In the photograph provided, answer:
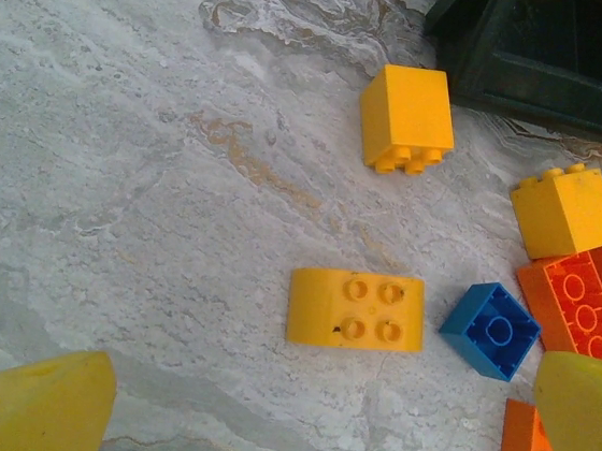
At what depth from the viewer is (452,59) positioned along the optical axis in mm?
203

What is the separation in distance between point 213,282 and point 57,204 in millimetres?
70

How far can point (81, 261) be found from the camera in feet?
0.563

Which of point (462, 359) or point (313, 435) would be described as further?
point (462, 359)

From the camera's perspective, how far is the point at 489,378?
206mm

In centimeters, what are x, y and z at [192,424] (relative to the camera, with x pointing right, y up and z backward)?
(-4.3, -8.0, -17.1)

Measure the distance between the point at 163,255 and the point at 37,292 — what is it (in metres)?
0.048

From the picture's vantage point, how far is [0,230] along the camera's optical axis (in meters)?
0.167

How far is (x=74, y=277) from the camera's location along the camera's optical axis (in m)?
0.170

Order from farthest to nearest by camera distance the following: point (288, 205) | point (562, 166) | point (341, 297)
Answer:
point (562, 166), point (288, 205), point (341, 297)

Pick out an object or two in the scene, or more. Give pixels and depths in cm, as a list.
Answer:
- small blue brick (490, 329): 19.5 cm
- flat yellow brick (356, 308): 17.6 cm

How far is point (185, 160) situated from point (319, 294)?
0.084 meters

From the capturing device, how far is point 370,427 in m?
0.187

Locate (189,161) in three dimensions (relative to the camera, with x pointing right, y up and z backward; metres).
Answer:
(-0.049, 0.029, -0.189)

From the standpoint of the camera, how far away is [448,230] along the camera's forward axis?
0.215m

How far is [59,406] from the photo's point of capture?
7.8 cm

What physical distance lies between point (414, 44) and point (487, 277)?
0.439 feet

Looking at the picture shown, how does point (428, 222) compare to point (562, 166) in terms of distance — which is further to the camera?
point (562, 166)
